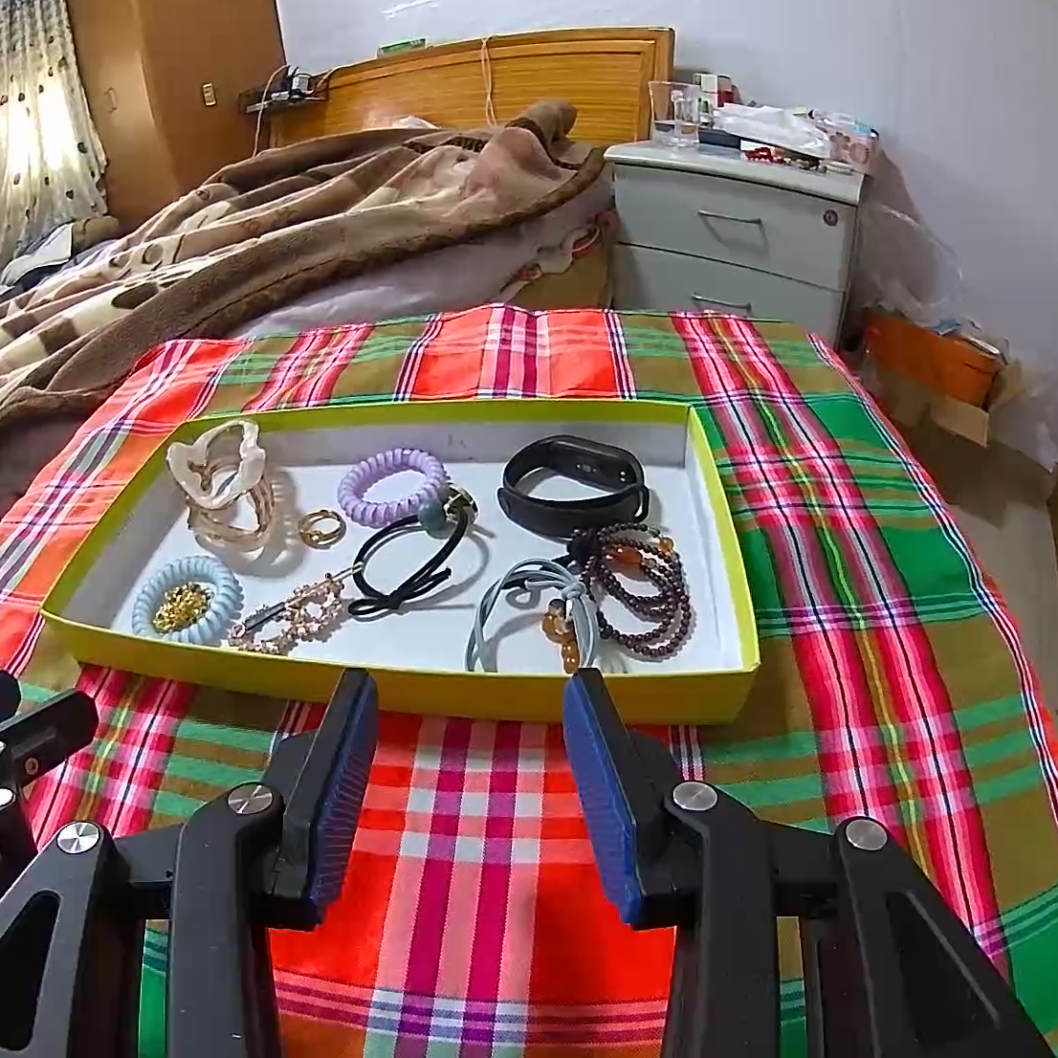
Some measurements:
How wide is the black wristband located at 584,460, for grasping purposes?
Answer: Approximately 2.6 in.
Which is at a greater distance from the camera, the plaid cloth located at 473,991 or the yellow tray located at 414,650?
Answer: The yellow tray.
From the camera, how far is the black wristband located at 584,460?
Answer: Approximately 10.5 in.
